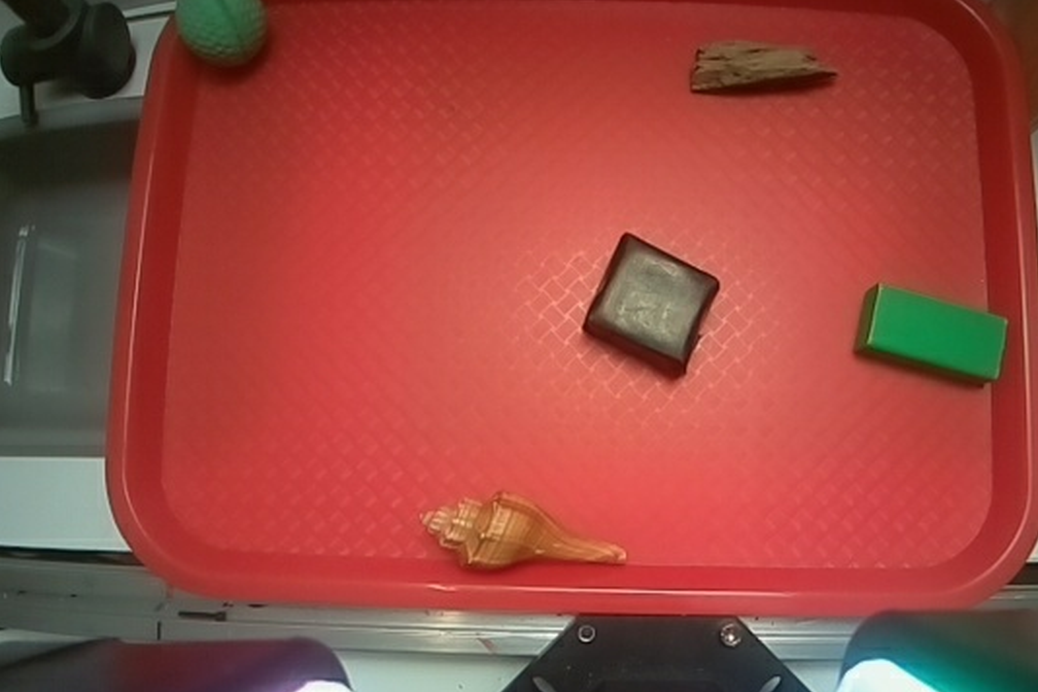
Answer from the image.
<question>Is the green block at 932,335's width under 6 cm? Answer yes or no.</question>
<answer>yes</answer>
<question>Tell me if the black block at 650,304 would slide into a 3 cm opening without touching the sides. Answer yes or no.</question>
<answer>no</answer>
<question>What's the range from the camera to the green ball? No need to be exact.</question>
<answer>I'd say 28 cm.</answer>
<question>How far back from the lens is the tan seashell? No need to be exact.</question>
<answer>It's 26 cm away.</answer>
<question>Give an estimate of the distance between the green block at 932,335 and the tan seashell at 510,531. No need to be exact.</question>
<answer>Roughly 20 cm.</answer>
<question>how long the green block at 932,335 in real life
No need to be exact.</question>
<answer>Around 6 cm, longest side.</answer>
